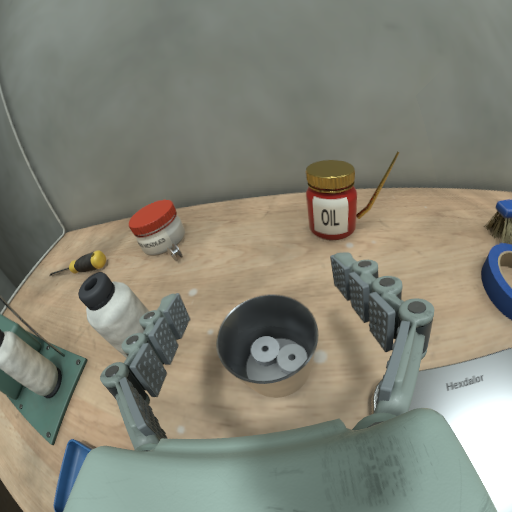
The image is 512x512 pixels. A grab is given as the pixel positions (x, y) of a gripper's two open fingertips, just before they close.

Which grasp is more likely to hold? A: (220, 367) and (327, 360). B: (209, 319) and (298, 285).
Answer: A

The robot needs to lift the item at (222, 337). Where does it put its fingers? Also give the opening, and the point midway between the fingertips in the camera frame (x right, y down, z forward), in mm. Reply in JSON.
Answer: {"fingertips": [[228, 380], [323, 346]], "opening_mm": 90, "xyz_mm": [18, 96, 193]}

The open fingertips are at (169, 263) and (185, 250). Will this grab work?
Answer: Yes

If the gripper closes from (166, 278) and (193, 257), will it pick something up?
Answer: No

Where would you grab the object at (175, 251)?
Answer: [[163, 265], [189, 247]]

